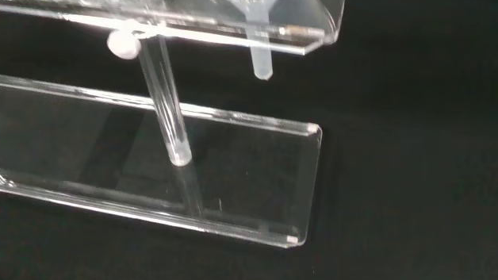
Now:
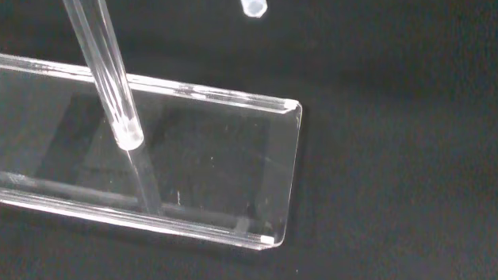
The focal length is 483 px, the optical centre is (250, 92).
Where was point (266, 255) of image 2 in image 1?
[291, 252]
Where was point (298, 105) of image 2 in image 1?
[319, 128]
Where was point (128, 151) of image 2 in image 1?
[179, 167]
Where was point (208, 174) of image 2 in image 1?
[243, 185]
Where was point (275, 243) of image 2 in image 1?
[299, 242]
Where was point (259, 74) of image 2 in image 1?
[285, 100]
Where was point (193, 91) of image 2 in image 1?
[230, 117]
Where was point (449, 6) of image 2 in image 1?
[453, 37]
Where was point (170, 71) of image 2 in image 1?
[211, 99]
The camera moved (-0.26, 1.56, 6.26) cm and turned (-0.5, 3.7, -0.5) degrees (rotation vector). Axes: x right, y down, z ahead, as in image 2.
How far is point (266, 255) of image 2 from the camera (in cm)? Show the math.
Same point in image 1: (291, 252)
Lens distortion: small
Corrected for the turn = (291, 252) rotated by (0.5, -3.7, 0.5) degrees = (258, 247)
Parallax in x = 258 - 266 = -8 px, too small to triangulate
Estimated depth ≈ 25.6 cm
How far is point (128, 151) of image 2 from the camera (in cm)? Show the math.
Same point in image 1: (179, 167)
Lens distortion: small
Corrected for the turn = (179, 167) rotated by (0.5, -3.7, 0.5) degrees = (146, 163)
Parallax in x = 146 - 128 = 18 px
Pixels from centre = 146 - 250 = -104 px
Depth = (focal length × move right - pixels from centre × move ahead) / parallax = (483 × (-0.26) - (-104) × 6.26) / 18 = (-125.58 - (-651.04)) / 18 = 525.46 / 18 = 29.2 cm
